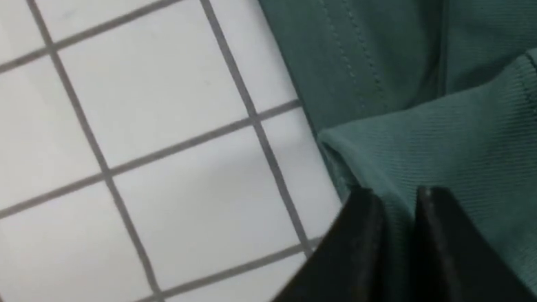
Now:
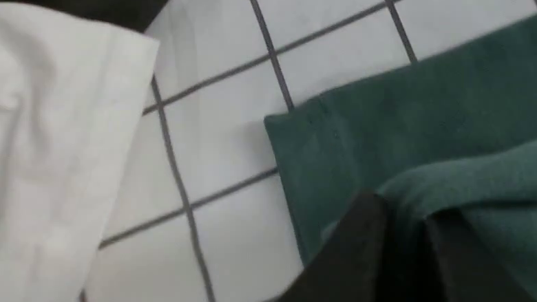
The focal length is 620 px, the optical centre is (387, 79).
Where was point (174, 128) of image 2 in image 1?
out of view
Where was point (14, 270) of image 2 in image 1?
out of view
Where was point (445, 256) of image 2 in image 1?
on the gripper
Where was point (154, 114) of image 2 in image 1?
out of view
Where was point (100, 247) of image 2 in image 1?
out of view
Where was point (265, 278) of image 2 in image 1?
out of view
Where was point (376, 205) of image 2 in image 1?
on the gripper
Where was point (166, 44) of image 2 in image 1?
out of view
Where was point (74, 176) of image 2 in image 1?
out of view
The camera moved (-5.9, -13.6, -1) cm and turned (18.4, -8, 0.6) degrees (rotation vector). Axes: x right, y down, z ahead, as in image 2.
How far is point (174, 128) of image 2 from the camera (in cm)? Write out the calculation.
Same point in image 1: out of view, so can't triangulate
Estimated depth ≈ 23.9 cm
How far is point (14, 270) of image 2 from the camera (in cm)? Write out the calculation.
Same point in image 1: out of view, so can't triangulate
Estimated depth ≈ 21.4 cm
